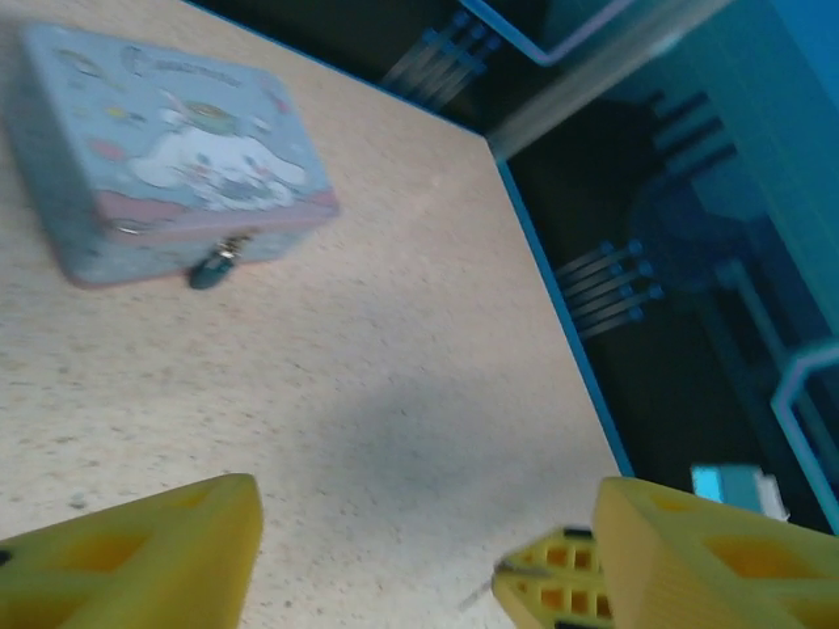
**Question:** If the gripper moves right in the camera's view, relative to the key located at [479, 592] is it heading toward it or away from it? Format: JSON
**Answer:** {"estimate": "toward it"}

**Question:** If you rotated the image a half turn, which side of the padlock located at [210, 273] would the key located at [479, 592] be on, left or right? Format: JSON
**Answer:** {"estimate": "left"}

